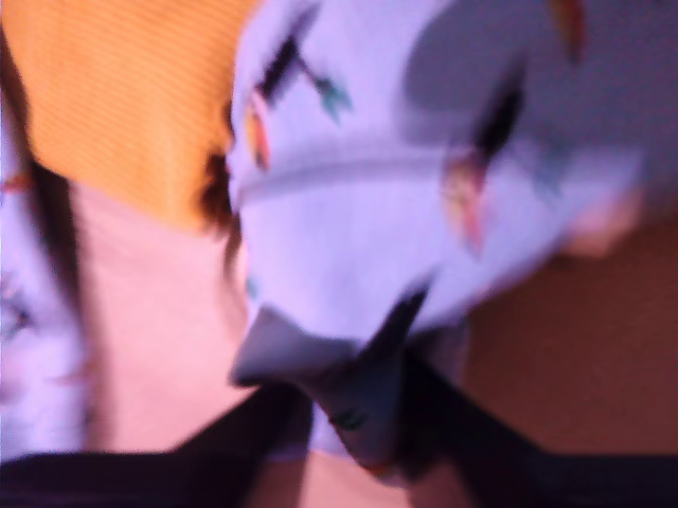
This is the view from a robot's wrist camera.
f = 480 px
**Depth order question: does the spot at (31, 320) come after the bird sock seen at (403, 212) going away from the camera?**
yep

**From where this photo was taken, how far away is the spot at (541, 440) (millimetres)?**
133

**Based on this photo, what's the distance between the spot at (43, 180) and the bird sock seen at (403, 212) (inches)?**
4

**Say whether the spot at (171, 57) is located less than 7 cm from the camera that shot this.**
nope

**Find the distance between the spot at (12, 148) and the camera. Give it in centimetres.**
13

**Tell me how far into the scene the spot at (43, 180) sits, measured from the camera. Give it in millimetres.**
141

